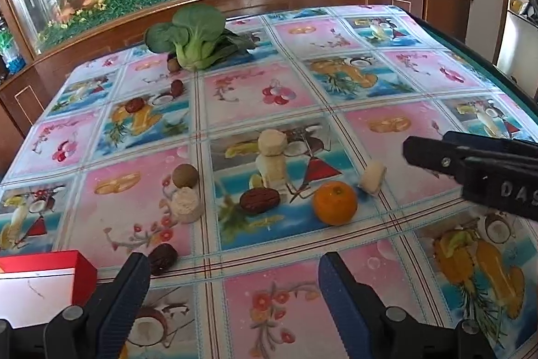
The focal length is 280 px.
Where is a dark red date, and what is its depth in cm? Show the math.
Location: (259, 201)
Endpoints: (240, 206), (279, 194)
Size in the image = sqrt((279 - 240)^2 + (206 - 194)^2) = 41 px
Actual size ≈ 3.1 cm
Depth = focal length * actual size / size in the image = 280 * 3.1 / 41 = 21.2 cm
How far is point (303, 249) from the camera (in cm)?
19.0
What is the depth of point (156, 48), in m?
0.40
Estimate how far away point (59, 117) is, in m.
0.40
